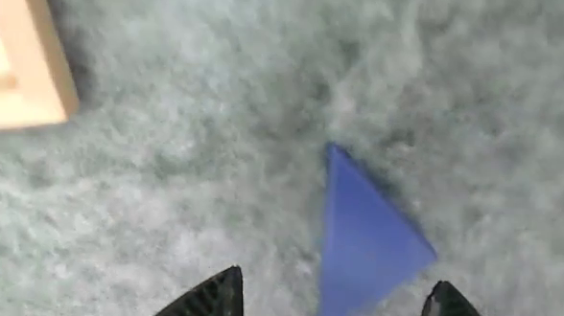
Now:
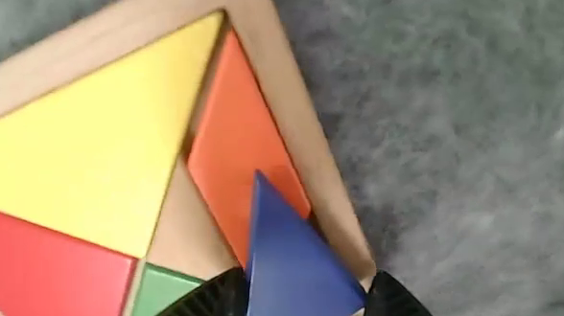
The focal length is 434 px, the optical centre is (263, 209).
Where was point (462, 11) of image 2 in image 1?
out of view
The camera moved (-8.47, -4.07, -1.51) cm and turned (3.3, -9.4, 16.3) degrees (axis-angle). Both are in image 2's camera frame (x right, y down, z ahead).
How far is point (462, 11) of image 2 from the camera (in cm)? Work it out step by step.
Match in image 1: out of view, so can't triangulate
Depth by eye: about 10.5 cm
